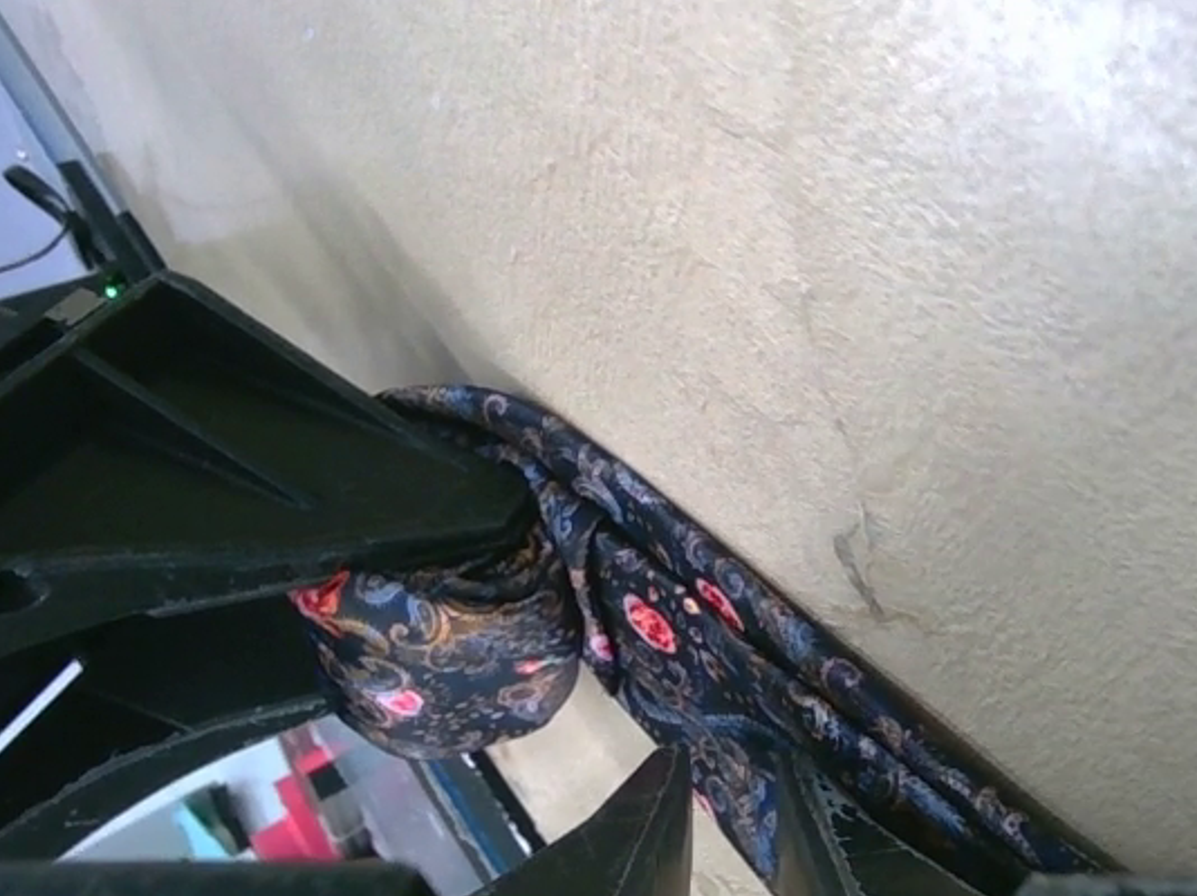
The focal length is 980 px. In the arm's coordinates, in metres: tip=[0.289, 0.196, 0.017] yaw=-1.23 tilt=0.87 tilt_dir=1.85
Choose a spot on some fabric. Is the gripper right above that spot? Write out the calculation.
Fabric: at (451, 646)
Going straight down, the gripper lands at: (791, 720)
Gap right in the picture ≈ -0.053 m
Gap up in the picture ≈ -0.003 m
Picture right, in the arm's axes = (cos(yaw), sin(yaw)) = (cos(-1.23), sin(-1.23)) = (0.334, -0.942)
Picture up, in the arm's axes = (-sin(yaw), cos(yaw)) = (0.942, 0.334)
Move = gap right × picture right + gap up × picture up = -0.053 × (0.334, -0.942) + (-0.003) × (0.942, 0.334) = (-0.021, 0.049) m
Goal = tip + move = (0.289, 0.196) + (-0.021, 0.049) = (0.268, 0.245) m
Distance to move = √((-0.021)² + 0.049²) = 0.053 m
Lined up (within 0.02 m)? 0.053 ≥ 0.02, so no
